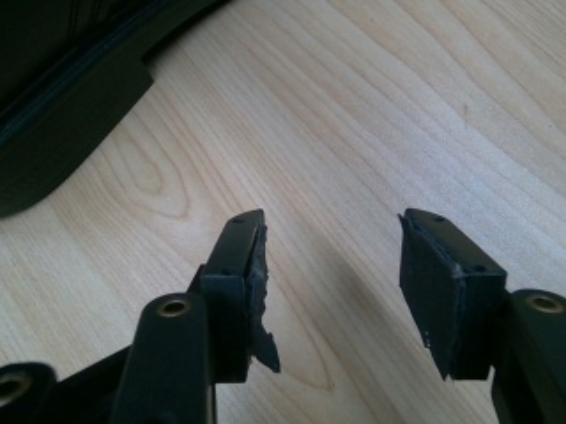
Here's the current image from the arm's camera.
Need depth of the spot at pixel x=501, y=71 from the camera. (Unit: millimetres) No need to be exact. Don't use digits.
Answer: One hundred forty-one millimetres.
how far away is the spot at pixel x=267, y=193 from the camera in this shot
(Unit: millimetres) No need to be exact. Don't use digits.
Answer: One hundred forty millimetres.
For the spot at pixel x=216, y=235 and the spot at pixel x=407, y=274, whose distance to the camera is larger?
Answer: The spot at pixel x=216, y=235.
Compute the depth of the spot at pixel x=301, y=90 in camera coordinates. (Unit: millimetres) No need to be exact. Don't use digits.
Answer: One hundred forty-seven millimetres.
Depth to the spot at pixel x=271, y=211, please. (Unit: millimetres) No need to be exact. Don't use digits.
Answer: One hundred thirty-nine millimetres.
